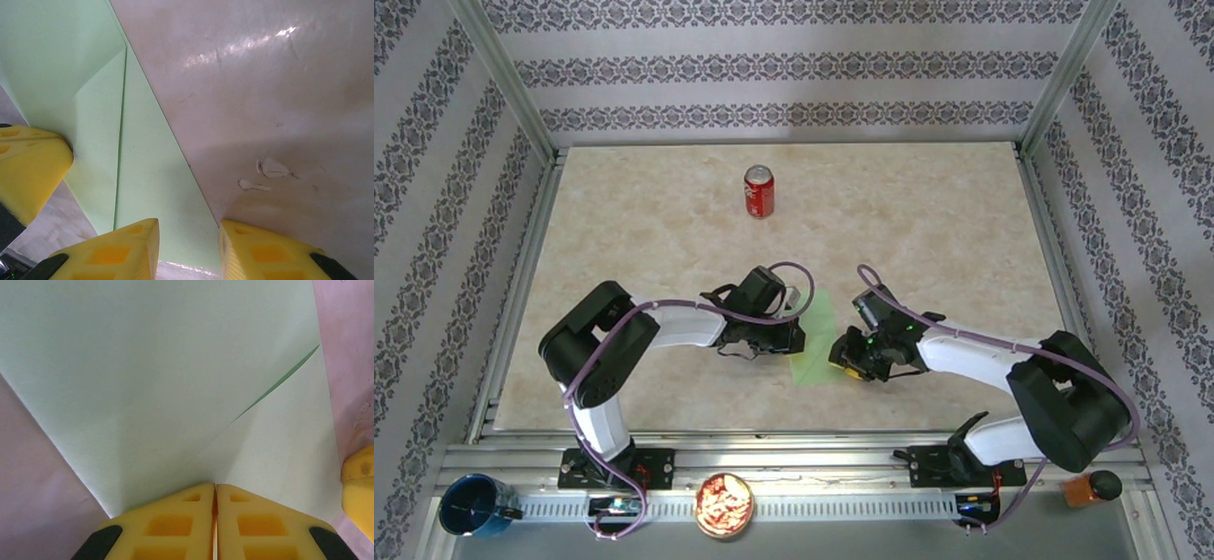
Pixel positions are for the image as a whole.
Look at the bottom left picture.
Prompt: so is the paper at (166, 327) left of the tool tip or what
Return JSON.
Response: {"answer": true}

